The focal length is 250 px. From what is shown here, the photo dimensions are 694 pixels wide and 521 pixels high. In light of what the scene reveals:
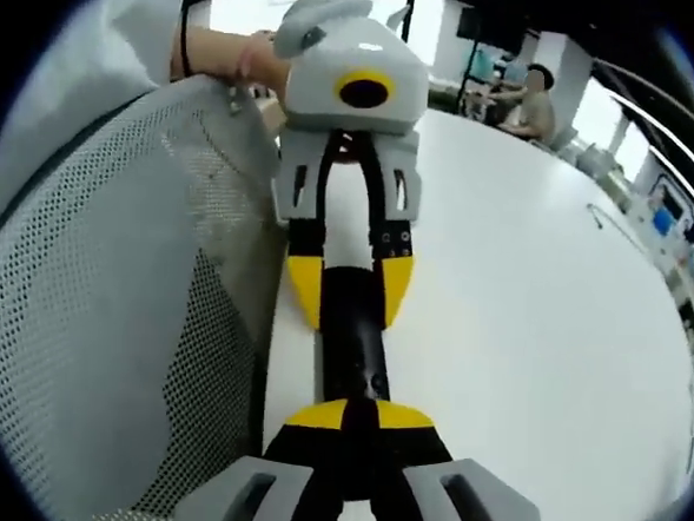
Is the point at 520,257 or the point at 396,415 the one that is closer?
the point at 396,415

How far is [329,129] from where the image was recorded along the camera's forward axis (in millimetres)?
138

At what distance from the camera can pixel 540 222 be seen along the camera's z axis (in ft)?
0.951

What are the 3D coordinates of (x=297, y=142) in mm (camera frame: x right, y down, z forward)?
(-31, -73, 139)

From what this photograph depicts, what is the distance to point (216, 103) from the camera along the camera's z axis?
15.9cm

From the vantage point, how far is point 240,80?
0.167 metres

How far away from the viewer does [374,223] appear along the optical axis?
0.157 meters

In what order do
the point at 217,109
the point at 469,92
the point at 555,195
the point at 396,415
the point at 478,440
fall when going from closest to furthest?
1. the point at 396,415
2. the point at 478,440
3. the point at 217,109
4. the point at 555,195
5. the point at 469,92

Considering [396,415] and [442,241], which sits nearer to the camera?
[396,415]

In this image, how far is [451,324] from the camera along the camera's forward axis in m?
0.171

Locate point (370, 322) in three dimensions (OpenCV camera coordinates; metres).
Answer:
(0.015, 0.039, 0.151)

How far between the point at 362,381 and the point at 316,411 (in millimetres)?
46

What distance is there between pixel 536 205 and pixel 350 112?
376 mm

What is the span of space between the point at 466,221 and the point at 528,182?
28.3cm

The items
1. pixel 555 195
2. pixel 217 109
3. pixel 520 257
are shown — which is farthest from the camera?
pixel 555 195

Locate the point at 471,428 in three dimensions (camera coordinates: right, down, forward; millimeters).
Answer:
(81, 107, 119)

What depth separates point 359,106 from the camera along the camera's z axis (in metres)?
0.107

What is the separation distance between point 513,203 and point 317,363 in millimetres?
350

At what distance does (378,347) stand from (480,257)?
149mm

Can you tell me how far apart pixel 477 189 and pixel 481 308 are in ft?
0.696

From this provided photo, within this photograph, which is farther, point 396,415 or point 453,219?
point 453,219

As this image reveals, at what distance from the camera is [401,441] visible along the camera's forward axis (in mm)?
63

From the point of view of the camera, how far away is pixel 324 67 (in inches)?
3.42
